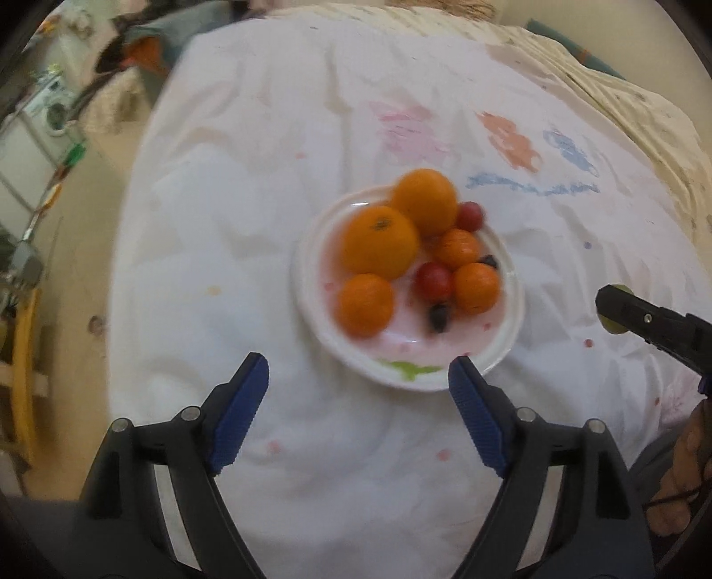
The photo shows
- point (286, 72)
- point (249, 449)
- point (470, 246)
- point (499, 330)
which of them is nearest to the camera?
point (249, 449)

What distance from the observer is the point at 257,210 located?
0.24 meters

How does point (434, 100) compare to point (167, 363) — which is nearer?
point (167, 363)

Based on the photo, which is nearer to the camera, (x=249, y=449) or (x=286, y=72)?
(x=249, y=449)

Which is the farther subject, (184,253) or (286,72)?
(286,72)

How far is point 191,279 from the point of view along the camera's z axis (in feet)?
0.65

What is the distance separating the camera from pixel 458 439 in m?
0.18

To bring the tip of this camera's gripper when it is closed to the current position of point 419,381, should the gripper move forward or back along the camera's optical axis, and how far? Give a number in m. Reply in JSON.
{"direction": "forward", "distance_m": 0.045}

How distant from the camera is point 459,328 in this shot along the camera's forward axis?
22.3 centimetres

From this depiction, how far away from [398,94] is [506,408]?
450 millimetres

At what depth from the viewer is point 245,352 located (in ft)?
0.61

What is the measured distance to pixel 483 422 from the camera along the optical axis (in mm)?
75

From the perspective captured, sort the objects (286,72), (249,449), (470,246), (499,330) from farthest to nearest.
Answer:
(286,72) > (470,246) > (499,330) > (249,449)

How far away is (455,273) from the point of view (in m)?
0.22

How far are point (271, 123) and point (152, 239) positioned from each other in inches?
8.09

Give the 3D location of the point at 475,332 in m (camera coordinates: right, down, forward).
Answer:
(0.100, 0.040, 0.216)

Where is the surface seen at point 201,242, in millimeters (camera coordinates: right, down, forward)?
(-138, -39, 214)

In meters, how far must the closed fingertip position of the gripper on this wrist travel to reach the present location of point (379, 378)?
0.05

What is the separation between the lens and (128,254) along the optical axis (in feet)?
0.73

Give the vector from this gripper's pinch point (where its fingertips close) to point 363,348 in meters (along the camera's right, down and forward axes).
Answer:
(0.005, 0.011, 0.067)

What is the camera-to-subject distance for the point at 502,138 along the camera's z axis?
33.3 cm

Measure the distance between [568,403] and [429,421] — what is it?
0.436ft

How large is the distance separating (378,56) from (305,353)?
55.9cm

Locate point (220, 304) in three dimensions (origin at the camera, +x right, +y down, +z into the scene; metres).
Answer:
(-0.107, 0.015, 0.195)

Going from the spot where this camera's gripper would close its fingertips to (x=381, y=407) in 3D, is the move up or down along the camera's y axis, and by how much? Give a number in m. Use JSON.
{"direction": "down", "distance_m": 0.055}

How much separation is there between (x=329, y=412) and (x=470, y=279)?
148 mm

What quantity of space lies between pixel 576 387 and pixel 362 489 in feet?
0.68
